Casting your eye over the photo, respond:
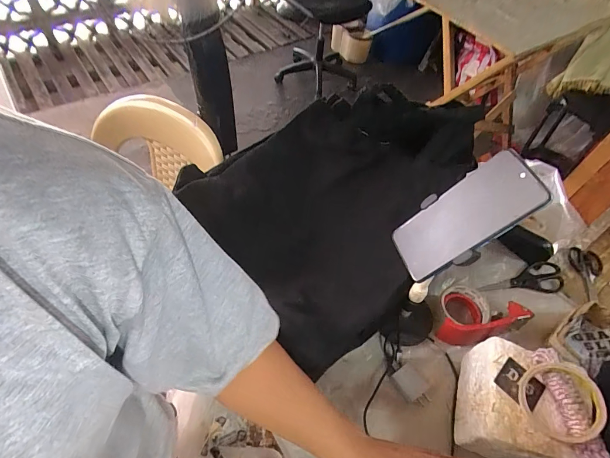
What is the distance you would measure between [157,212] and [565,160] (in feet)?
9.401

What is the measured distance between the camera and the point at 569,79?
193.5 cm

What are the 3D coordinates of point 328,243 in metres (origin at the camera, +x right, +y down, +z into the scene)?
(0.042, 0.026, 0.639)

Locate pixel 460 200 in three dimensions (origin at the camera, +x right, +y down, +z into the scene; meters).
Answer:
(0.176, -0.032, 0.396)

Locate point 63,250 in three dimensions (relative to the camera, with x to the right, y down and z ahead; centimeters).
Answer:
(-11.4, 1.0, 16.5)

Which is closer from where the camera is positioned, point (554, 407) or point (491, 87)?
point (554, 407)

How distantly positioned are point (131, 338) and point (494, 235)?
1.138 feet

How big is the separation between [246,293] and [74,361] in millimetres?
161

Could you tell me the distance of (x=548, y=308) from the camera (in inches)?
26.91

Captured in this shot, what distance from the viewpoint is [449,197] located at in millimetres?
407

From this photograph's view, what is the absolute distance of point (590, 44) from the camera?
174.7 cm

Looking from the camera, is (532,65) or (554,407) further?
(532,65)

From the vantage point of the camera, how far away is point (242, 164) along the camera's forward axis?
2.150 feet

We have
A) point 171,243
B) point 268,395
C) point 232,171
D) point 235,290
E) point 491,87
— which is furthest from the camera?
point 491,87

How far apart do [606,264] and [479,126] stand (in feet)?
5.642

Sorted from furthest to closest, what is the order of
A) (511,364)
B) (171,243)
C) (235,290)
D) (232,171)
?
(232,171)
(511,364)
(235,290)
(171,243)

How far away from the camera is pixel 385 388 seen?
1.911 ft

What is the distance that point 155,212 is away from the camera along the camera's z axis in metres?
0.214

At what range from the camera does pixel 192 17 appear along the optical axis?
0.576m

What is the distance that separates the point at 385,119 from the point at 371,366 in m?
0.565

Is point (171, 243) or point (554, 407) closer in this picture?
point (171, 243)

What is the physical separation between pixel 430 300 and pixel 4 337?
0.665 meters

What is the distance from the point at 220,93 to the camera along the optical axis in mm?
790
